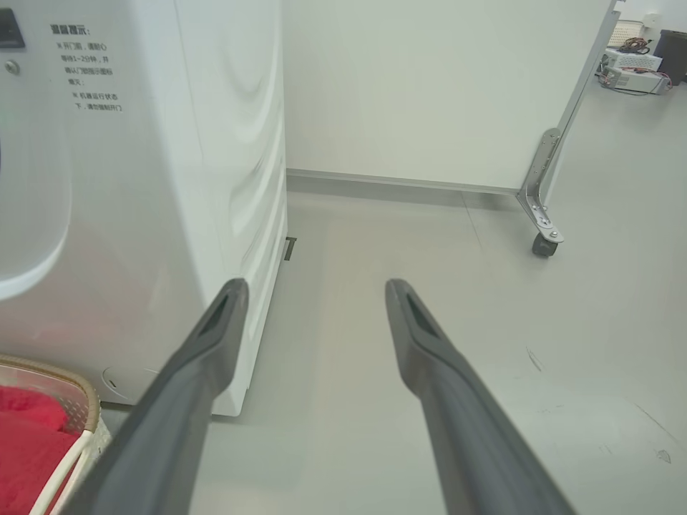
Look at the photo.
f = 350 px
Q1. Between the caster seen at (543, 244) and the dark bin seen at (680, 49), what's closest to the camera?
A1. the caster

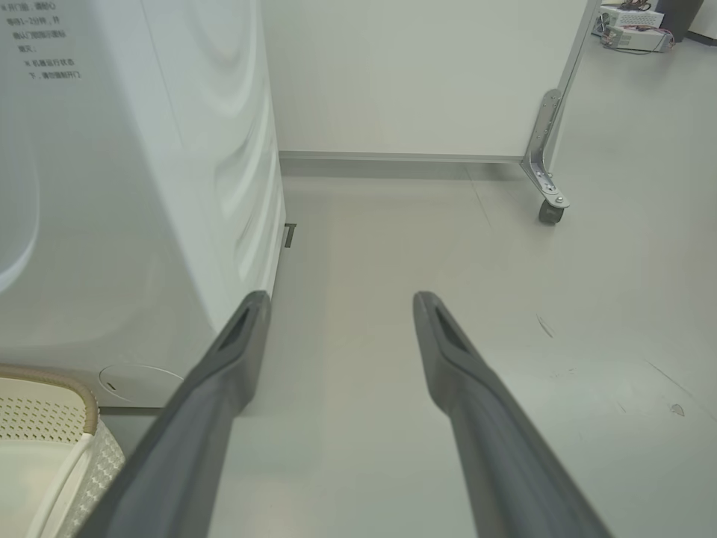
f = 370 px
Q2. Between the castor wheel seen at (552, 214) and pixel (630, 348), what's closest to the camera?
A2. pixel (630, 348)

